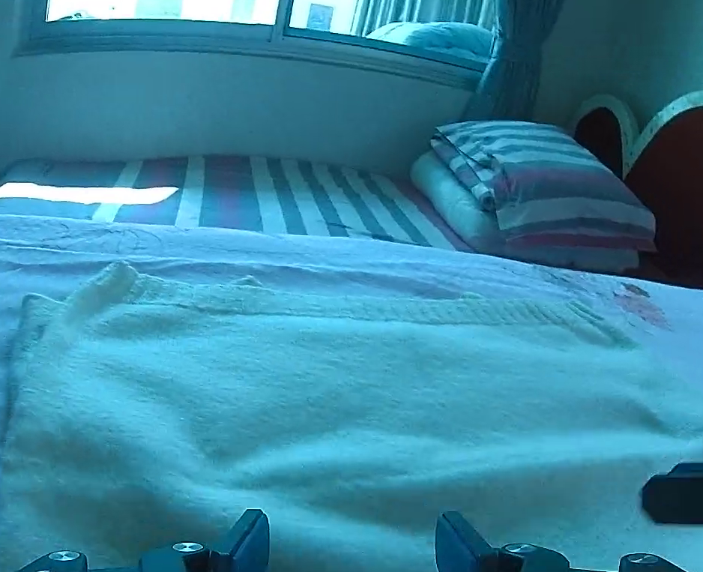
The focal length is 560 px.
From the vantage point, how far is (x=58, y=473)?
6.99 inches

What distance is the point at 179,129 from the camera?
1820mm

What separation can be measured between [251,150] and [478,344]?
1.712m

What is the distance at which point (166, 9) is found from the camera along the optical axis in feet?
5.753

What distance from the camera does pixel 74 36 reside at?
1.610m

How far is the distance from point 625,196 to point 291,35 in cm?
119.1

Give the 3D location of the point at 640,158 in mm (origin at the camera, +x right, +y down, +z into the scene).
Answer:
(960, -468, 1699)

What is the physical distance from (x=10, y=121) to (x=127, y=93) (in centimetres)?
42.1

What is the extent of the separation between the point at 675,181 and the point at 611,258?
0.400m

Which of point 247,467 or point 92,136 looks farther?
point 92,136

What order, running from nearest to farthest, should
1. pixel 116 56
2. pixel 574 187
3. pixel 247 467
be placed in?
pixel 247 467 < pixel 574 187 < pixel 116 56

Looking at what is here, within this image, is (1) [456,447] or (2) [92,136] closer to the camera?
(1) [456,447]

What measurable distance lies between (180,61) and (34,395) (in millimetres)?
1778

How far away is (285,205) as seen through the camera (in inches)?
60.20

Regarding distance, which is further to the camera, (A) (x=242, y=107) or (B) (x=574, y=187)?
(A) (x=242, y=107)

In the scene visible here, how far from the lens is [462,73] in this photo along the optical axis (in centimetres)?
198.2

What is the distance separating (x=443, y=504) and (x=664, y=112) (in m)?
1.816

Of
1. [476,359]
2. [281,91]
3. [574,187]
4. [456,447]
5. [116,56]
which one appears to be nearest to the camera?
[456,447]

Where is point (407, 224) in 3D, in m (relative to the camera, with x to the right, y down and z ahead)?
(0.151, -0.170, 1.538)

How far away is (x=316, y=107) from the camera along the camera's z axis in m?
1.908

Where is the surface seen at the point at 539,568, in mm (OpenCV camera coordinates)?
(35, 51, 91)

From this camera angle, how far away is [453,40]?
88.80 inches

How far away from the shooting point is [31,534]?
155 mm
